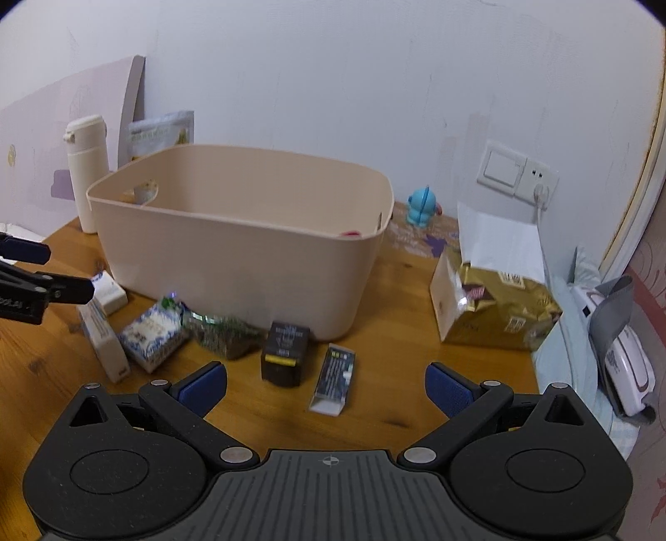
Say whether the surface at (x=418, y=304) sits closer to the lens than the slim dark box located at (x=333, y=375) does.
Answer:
no
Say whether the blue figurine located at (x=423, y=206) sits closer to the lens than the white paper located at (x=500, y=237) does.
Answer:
no
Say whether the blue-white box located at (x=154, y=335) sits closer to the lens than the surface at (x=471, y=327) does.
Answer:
yes
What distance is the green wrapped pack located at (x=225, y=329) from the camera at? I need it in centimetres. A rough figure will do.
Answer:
About 23 centimetres from the camera.
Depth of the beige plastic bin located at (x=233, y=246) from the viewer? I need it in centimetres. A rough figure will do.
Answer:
Roughly 21 centimetres.
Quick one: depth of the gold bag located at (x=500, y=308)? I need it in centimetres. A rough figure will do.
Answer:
About 27 centimetres.
